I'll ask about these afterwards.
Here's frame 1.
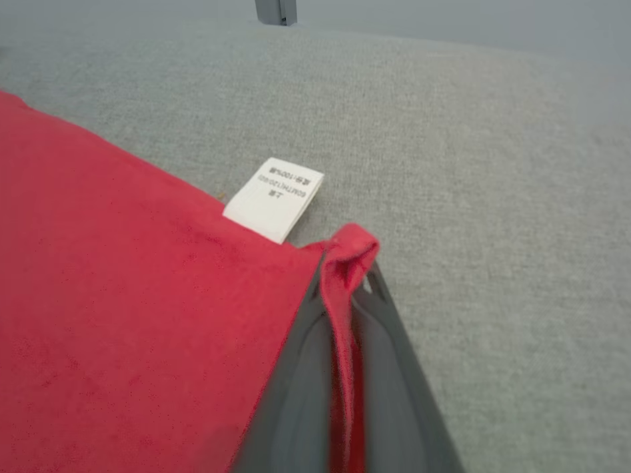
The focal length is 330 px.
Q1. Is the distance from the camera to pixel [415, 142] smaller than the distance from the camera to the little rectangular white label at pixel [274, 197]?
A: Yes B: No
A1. B

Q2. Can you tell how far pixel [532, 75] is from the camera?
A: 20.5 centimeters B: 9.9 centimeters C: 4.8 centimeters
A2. A

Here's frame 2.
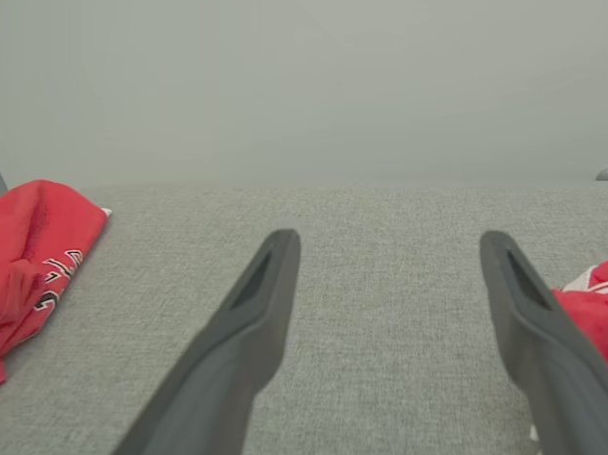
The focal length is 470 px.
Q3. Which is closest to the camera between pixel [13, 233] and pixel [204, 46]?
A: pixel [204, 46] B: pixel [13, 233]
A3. B

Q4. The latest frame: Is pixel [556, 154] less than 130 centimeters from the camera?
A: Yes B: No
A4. A

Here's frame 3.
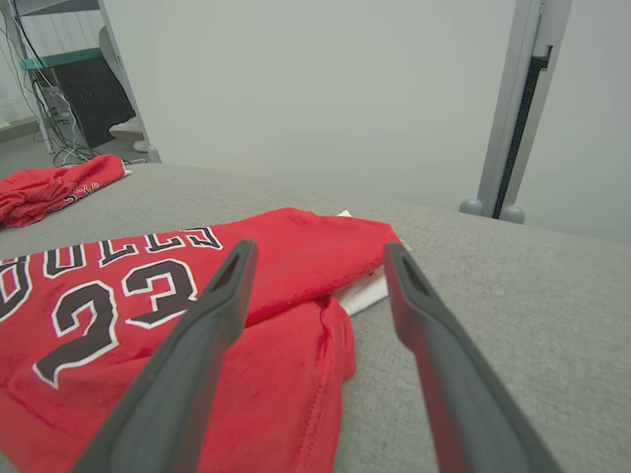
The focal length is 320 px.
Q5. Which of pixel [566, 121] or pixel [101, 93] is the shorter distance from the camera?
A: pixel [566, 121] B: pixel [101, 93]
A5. A

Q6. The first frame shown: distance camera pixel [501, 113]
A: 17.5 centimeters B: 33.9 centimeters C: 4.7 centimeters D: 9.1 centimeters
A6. A

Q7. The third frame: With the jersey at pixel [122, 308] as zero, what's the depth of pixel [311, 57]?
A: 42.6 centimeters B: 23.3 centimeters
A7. A

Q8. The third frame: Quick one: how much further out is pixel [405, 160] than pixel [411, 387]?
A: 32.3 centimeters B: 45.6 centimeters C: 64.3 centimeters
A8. B

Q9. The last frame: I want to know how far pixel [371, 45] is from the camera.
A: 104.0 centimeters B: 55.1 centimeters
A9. B

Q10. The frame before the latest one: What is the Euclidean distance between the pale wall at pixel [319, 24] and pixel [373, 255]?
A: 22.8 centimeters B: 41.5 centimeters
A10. B

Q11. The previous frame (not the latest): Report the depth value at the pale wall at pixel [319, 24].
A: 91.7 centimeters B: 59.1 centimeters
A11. B

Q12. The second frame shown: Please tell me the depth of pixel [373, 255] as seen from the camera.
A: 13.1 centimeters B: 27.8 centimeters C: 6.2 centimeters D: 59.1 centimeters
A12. B

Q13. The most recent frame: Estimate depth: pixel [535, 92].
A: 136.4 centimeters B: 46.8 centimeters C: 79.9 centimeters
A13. B

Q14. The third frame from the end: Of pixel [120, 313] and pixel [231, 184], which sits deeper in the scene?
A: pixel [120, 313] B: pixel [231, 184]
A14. B

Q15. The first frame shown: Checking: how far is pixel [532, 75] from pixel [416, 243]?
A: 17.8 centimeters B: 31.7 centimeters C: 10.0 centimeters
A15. A

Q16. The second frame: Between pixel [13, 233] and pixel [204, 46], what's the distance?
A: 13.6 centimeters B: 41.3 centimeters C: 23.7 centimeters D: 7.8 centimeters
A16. B

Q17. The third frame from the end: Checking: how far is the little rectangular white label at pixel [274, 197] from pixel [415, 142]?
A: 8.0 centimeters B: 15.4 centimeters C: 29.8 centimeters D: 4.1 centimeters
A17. A

